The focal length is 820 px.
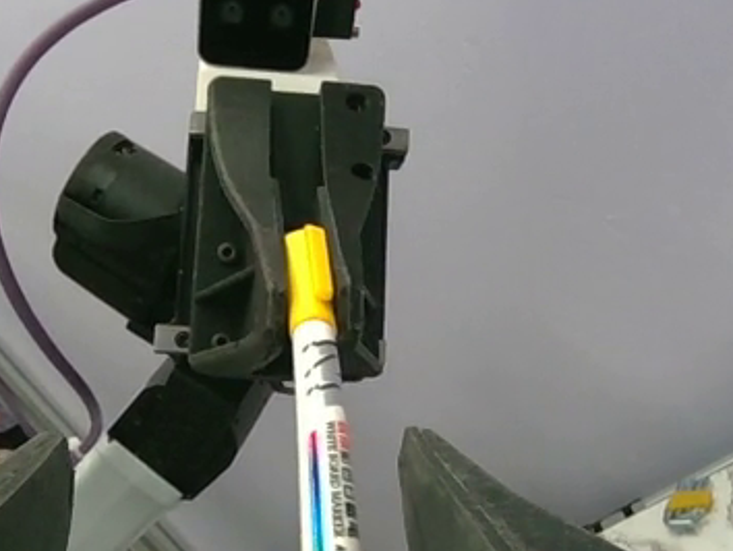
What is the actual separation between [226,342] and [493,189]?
0.45 metres

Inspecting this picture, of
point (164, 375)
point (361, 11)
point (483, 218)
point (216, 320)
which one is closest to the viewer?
point (216, 320)

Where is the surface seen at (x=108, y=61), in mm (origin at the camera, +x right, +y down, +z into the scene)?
(-206, -171, 644)

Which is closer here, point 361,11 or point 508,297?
point 361,11

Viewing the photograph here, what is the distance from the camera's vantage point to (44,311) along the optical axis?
712mm

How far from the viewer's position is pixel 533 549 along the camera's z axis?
0.09 m

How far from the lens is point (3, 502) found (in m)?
0.10

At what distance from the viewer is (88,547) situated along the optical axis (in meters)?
0.44

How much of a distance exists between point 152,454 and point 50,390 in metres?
0.37

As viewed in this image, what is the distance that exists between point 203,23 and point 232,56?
0.052 feet

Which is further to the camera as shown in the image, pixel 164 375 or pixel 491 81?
pixel 491 81

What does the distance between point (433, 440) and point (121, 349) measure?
2.082 ft

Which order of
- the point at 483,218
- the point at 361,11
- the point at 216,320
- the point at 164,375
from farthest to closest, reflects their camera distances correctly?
the point at 483,218 > the point at 361,11 > the point at 164,375 > the point at 216,320

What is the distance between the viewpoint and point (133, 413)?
393 mm

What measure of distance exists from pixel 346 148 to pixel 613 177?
447 millimetres

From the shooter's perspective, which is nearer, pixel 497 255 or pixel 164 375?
pixel 164 375

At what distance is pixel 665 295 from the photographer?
27.42 inches

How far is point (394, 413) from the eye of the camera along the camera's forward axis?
73.4 cm

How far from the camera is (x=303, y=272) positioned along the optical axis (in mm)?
203

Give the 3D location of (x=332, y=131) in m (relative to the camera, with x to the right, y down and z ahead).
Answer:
(-0.012, -0.047, 0.271)

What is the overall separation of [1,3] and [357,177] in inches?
19.52

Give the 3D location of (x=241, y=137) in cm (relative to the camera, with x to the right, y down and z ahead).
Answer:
(-4.1, -4.4, 26.3)

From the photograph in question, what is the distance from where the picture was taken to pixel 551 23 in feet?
2.08
